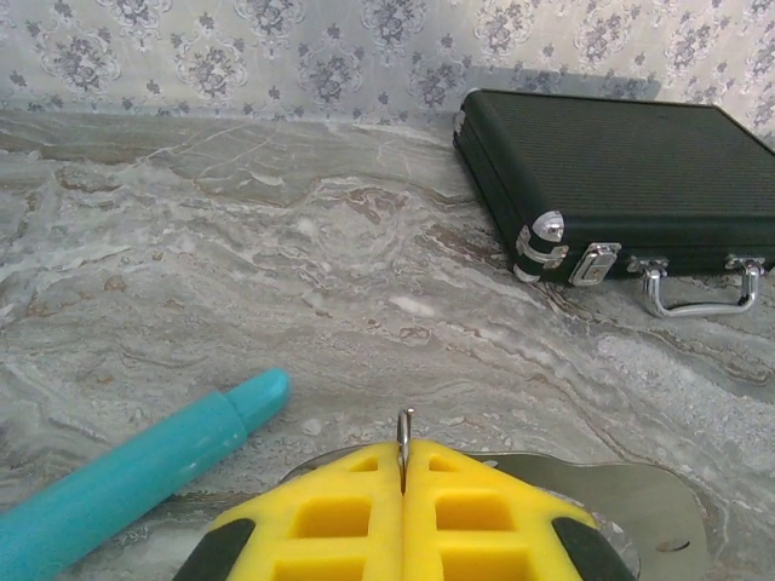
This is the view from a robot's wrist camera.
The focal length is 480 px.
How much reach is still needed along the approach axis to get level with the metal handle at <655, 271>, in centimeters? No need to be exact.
Around 26 cm
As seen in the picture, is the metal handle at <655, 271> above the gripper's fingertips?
Yes
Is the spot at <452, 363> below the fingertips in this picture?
No
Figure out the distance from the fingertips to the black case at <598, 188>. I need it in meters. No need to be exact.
Around 0.33 m
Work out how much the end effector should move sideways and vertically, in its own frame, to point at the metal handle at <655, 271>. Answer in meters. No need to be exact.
0.19 m right / 0.07 m down
